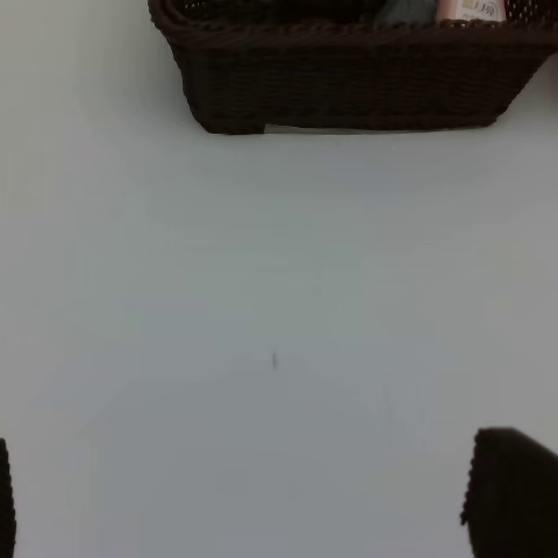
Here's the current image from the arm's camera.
> What horizontal-and-vertical displacement aligns the gripper with the dark basket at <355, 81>? Reply in plain English.
The horizontal and vertical correction to target the dark basket is 91 millimeters right and 12 millimeters up.
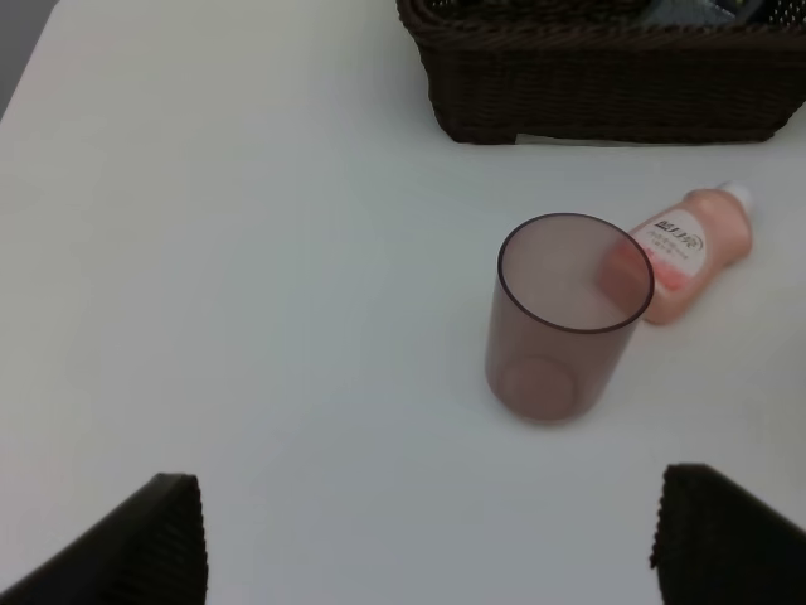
> What horizontal-and-vertical displacement aligns the gripper with the dark basket at <605, 102>? Reply in plain English.
The horizontal and vertical correction to target the dark basket at <605, 102> is 123 millimeters right and 3 millimeters up.
